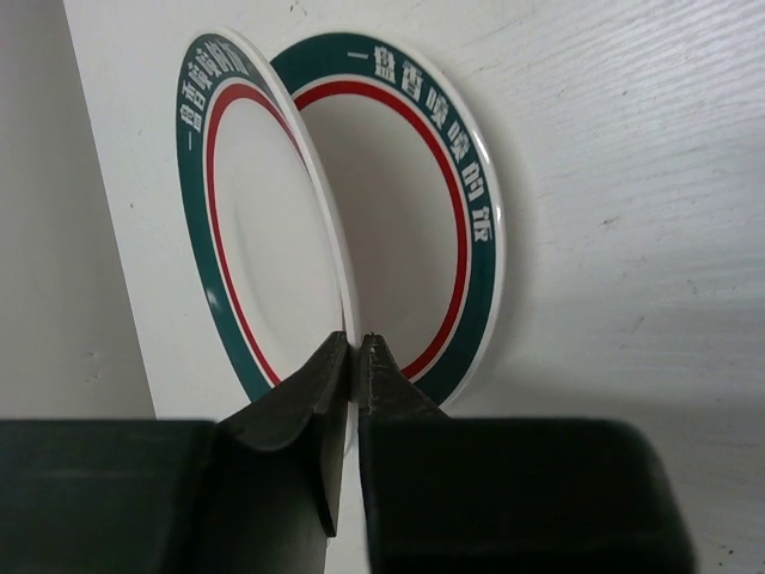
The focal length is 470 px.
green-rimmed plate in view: Yes
